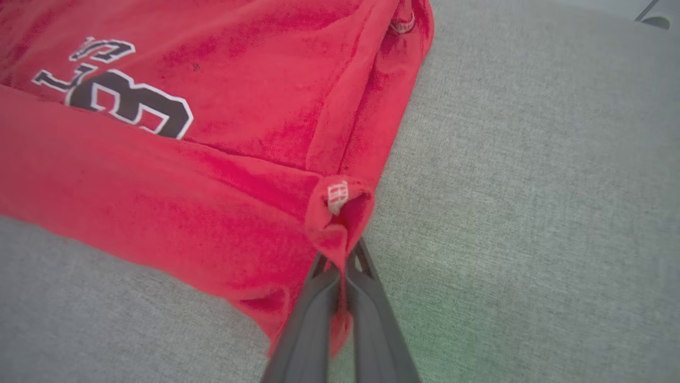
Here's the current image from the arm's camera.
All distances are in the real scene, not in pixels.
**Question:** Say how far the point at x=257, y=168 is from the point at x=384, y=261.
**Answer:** About 0.081 metres.

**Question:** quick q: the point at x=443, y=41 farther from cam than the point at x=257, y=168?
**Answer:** Yes.

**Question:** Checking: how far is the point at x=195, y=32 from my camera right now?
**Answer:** About 0.167 metres.

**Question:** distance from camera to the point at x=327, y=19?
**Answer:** About 0.174 metres.

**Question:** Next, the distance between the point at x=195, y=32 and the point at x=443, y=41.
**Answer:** About 0.171 metres.

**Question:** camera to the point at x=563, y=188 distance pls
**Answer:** About 0.144 metres.

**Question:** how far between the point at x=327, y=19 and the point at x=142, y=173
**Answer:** About 0.147 metres.

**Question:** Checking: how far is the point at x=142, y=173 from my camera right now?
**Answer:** About 0.135 metres.

